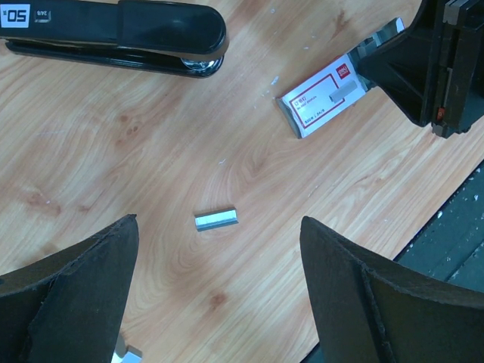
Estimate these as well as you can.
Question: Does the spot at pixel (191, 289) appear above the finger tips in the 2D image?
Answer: No.

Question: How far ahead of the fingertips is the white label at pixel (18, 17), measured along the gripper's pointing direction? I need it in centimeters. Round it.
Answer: Looks like 12 centimeters.

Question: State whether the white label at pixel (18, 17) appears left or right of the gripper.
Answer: The answer is left.

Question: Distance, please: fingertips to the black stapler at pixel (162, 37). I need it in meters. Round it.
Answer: 0.11 meters from the fingertips.

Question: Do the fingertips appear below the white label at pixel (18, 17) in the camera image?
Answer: Yes.

